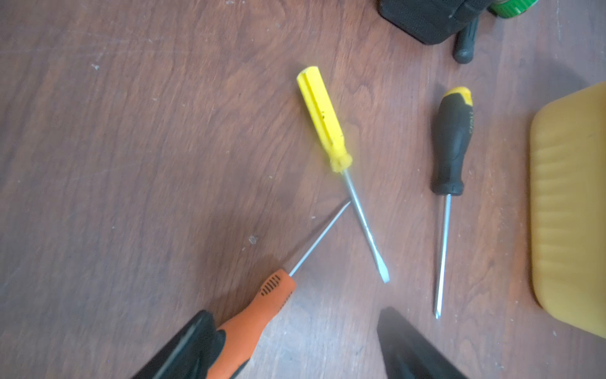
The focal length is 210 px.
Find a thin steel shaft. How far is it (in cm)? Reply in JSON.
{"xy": [379, 262], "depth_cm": 17.0}
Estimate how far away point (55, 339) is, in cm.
10.8
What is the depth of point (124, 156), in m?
0.12
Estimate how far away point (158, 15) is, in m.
0.13
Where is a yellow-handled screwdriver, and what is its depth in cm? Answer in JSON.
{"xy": [310, 82], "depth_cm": 14.3}
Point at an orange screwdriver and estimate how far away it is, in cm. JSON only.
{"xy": [243, 328], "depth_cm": 12.0}
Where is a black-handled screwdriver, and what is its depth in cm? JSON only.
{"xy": [453, 125], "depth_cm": 17.8}
